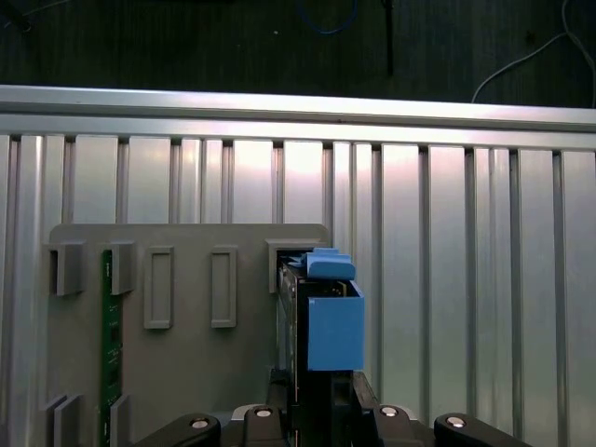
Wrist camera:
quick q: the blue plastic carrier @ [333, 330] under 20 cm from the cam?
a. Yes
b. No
a
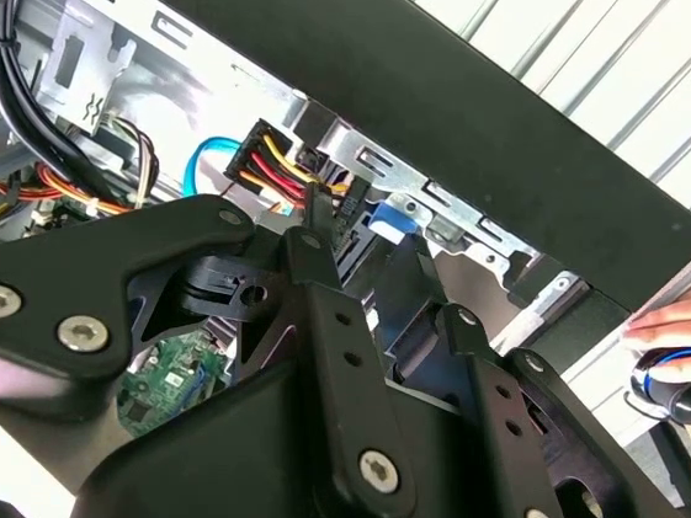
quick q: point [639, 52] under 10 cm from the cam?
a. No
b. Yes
a
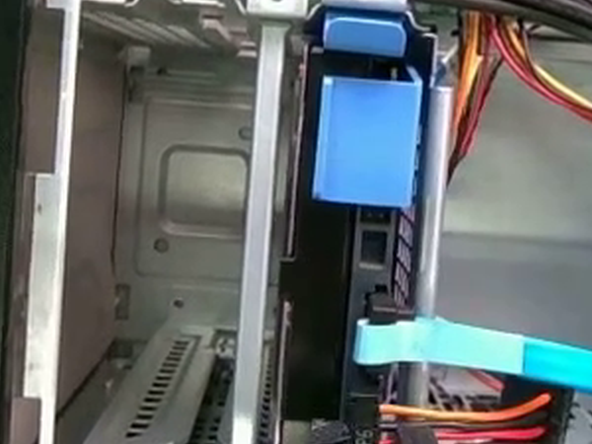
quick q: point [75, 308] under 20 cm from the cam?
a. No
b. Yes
a
